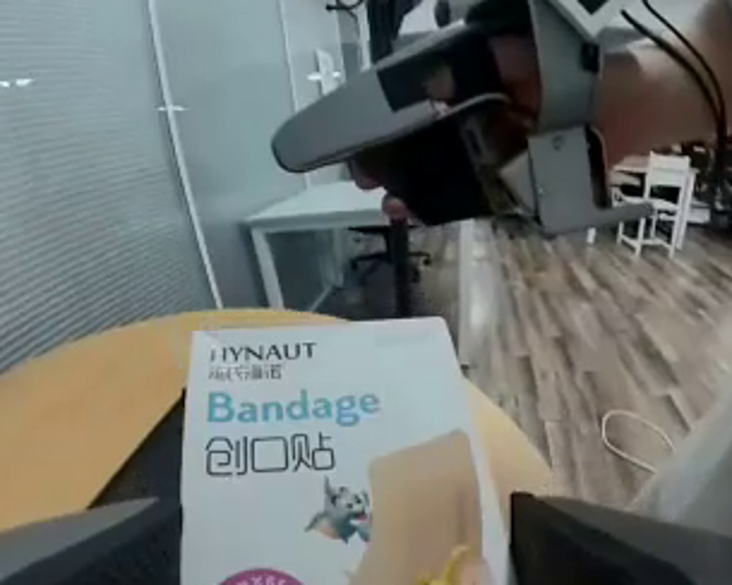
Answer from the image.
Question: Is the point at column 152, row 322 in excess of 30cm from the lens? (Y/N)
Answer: Y

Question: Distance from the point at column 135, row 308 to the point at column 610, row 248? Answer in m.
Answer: roughly 3.510m

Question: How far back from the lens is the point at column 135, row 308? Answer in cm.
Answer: Approximately 101.0cm.

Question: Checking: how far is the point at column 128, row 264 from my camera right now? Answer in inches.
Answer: It's roughly 38.9in from the lens.

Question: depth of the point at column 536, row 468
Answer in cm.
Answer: 28.1cm.

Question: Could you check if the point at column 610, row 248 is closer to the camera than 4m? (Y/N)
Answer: Y

